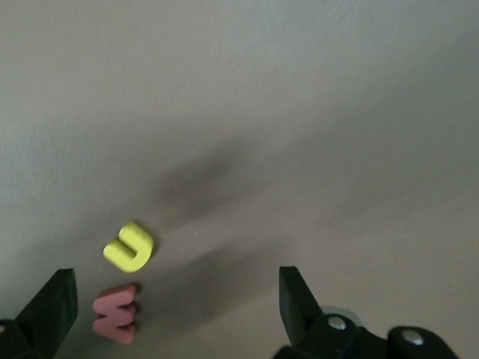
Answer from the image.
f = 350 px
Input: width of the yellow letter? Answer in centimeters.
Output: It measures about 2.7 centimetres.
